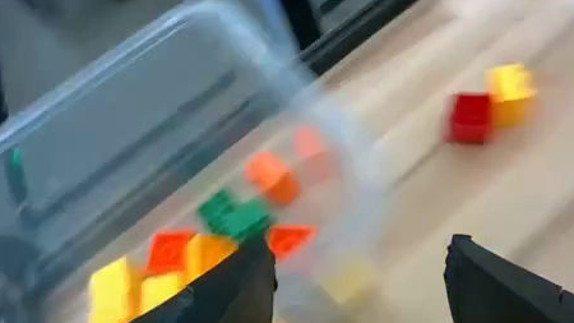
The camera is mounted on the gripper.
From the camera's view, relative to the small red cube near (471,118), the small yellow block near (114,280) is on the left.
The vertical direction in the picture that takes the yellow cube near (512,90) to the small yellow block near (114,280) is down.
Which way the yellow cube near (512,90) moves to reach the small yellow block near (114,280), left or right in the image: left.
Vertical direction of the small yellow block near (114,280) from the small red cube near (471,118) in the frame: down
